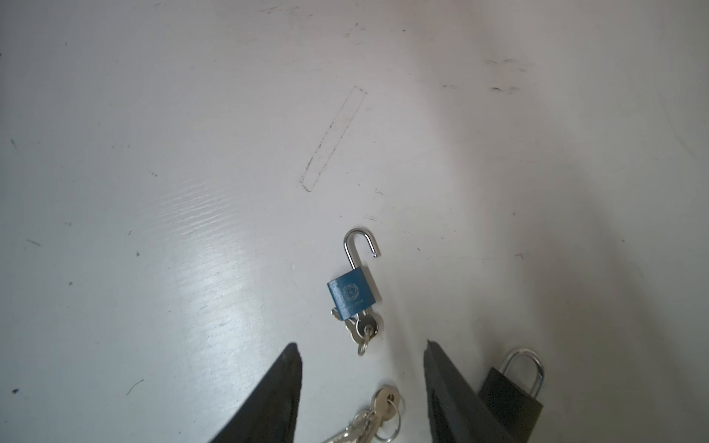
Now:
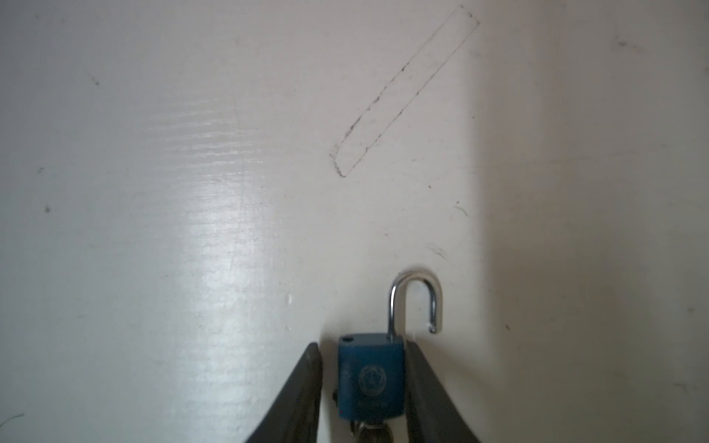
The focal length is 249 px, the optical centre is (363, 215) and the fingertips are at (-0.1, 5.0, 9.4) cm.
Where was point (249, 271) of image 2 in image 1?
[266, 257]
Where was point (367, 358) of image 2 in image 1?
[344, 282]
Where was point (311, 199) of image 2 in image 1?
[294, 208]
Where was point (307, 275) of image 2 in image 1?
[300, 251]
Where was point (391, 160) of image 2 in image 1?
[334, 175]
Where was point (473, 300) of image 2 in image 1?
[395, 239]
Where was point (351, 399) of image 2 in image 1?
[344, 305]
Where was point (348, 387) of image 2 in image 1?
[340, 299]
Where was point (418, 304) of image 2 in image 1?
[363, 246]
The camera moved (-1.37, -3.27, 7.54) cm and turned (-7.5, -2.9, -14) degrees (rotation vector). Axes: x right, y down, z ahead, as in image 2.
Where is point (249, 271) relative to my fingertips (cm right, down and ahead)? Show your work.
Match in image 1: (266, 257)
Lens distortion: small
Corrected for the turn = (266, 257) rotated by (7.5, 2.9, 14) degrees = (278, 201)
Disparity in y = 201 - 271 = -70 px
Pixels from centre = 201 - 215 = -14 px
Depth = (focal length * move down - pixels from centre * move ahead) / disparity = (249 * (-3.27) - (-14) * 7.54) / (-70) = (-814.23 - (-105.56)) / (-70) = -708.67 / (-70) = 10.1 cm
Right of the camera = (x - centre x) * depth / focal length = (249 - 363) * 10.1 / 249 = -4.6 cm
Down from the camera = (y - centre y) * depth / focal length = (271 - 215) * 10.1 / 249 = 2.3 cm
From the fingertips = (right, down, depth) - fingertips = (-4.6, 2.3, 10.1) - (-0.1, 5.0, 9.4) = (-4.5, -2.7, 0.7) cm
Between the fingers? no
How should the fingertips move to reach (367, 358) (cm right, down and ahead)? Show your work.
Match in image 1: (344, 282)
Lens distortion: small
Corrected for the turn = (344, 282) rotated by (7.5, 2.9, 14) degrees = (346, 243)
Disparity in y = 243 - 358 = -115 px
Pixels from centre = 243 - 215 = 28 px
Depth = (focal length * move down - pixels from centre * move ahead) / disparity = (249 * (-3.27) - 28 * 7.54) / (-115) = (-814.23 - 211.12) / (-115) = -1025.35 / (-115) = 8.9 cm
Right of the camera ≈ 0.1 cm
Down from the camera ≈ 4.8 cm
From the fingertips = (right, down, depth) - fingertips = (0.1, 4.8, 8.9) - (-0.1, 5.0, 9.4) = (0.2, -0.2, -0.5) cm
Between the fingers? yes
